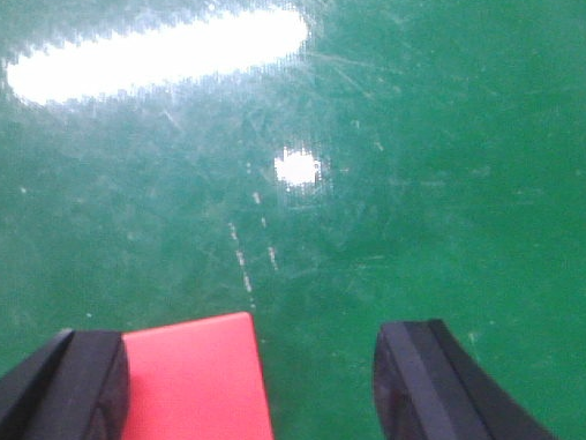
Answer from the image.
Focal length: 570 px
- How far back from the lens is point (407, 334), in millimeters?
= 111
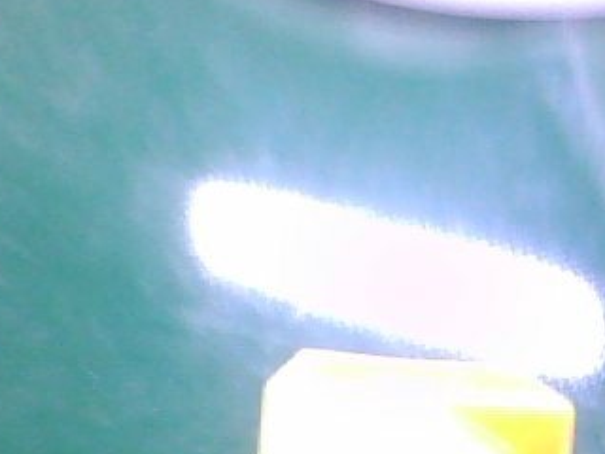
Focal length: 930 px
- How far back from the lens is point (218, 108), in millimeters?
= 478
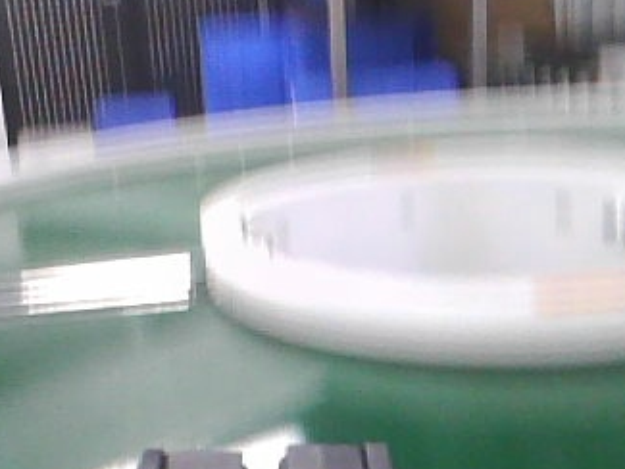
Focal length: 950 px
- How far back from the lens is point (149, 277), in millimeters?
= 960
